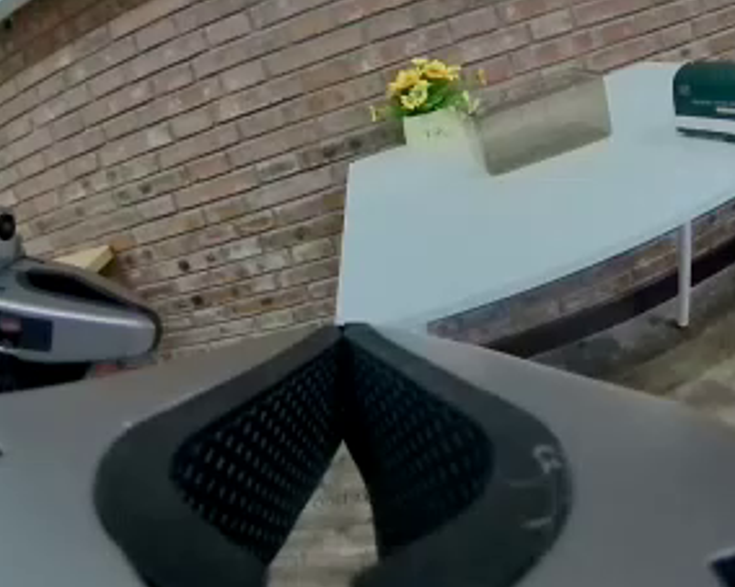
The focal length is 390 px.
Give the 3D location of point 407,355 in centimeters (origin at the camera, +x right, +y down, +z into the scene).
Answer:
(0.9, 1.4, 9.2)

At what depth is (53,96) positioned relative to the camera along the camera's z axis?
0.794 metres

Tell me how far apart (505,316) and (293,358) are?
3.800 feet

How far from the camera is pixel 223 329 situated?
1.175m

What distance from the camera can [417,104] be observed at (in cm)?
69.7

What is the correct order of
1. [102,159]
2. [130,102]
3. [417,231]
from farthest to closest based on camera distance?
[102,159] → [130,102] → [417,231]

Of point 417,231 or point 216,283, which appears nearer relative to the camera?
point 417,231

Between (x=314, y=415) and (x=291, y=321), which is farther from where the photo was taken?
(x=291, y=321)

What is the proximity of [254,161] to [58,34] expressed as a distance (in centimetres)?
65.7

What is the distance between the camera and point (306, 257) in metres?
1.035

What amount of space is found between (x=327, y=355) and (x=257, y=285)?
1.028 m

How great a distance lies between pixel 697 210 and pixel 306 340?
419 millimetres

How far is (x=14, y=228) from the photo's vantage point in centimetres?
20.1

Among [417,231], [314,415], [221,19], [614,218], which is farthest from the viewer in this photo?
[221,19]

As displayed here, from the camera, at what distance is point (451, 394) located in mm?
76

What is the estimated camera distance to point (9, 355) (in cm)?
18.1

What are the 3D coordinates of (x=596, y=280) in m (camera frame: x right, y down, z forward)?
(0.673, -0.003, 1.113)

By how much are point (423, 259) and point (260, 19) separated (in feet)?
2.261

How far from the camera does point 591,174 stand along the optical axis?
0.450 meters

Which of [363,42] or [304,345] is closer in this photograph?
[304,345]

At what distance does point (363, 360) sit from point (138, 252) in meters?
1.152

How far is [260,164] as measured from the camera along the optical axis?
0.896 meters

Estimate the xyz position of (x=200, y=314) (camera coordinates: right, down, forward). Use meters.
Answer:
(-0.487, 0.080, 1.148)
